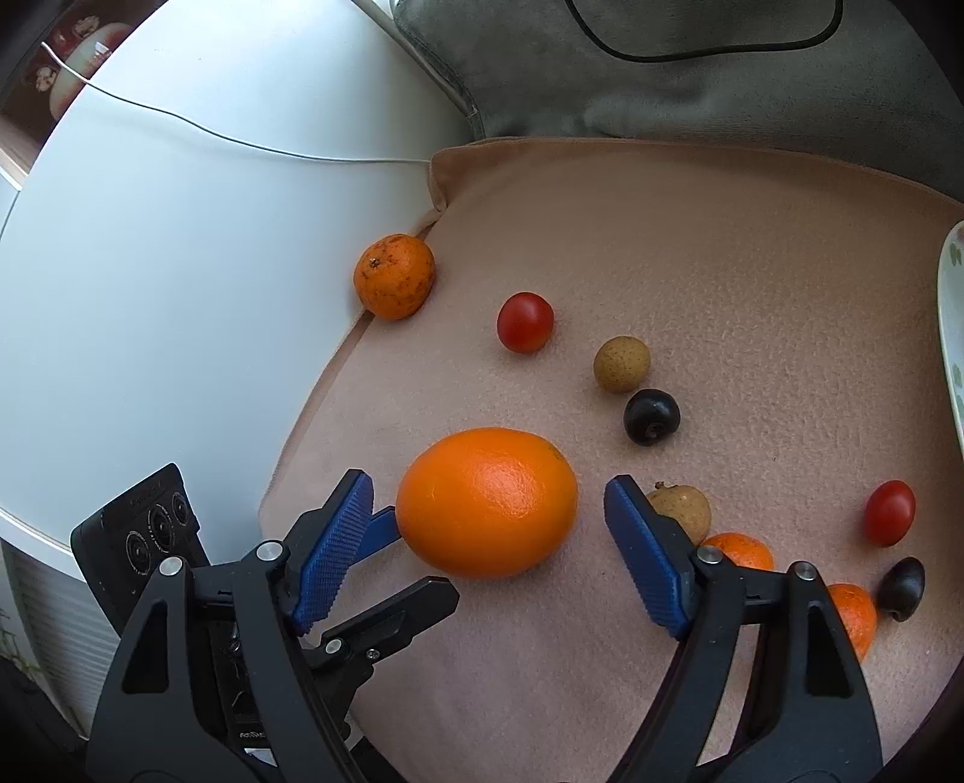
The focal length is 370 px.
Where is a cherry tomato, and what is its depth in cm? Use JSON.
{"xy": [525, 321], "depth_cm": 19.4}
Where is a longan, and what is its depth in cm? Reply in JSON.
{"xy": [622, 364], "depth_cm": 15.7}
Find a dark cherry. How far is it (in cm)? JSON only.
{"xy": [651, 416], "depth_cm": 14.1}
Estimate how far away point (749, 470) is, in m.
0.119
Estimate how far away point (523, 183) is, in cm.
28.3
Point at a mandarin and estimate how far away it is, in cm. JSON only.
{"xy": [393, 276], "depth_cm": 26.9}
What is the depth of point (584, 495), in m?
0.158
